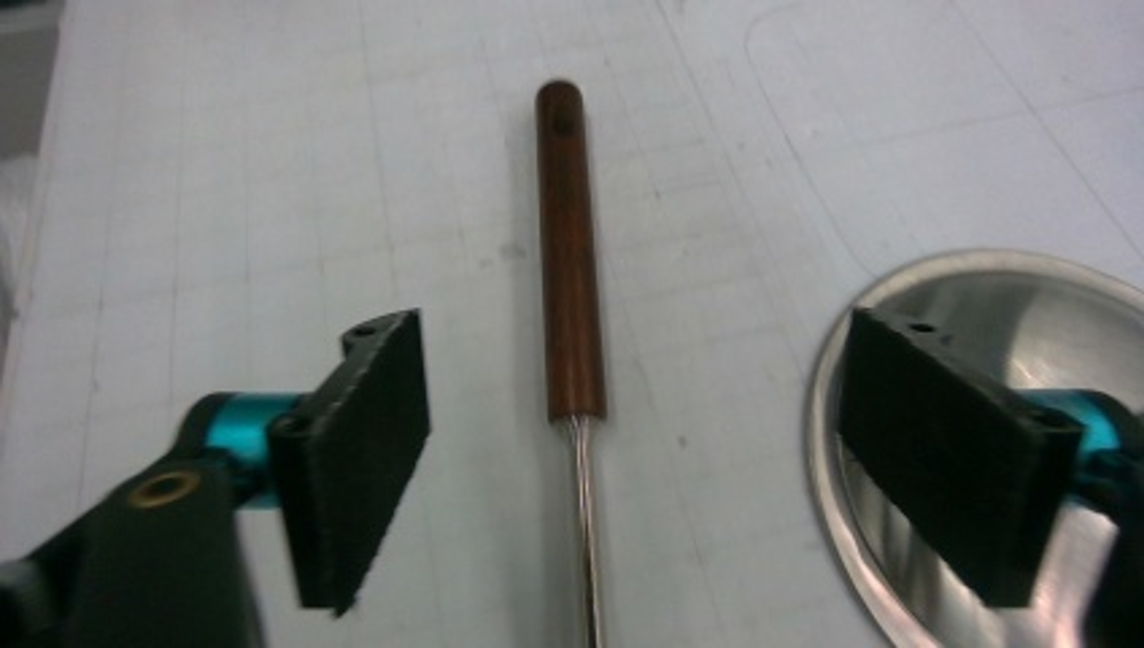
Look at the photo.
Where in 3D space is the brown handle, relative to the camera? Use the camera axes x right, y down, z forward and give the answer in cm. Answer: [0.0, 0.8, 16.7]
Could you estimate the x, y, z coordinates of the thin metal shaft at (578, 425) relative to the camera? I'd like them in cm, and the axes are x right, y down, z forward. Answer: [0.2, 2.9, 16.6]
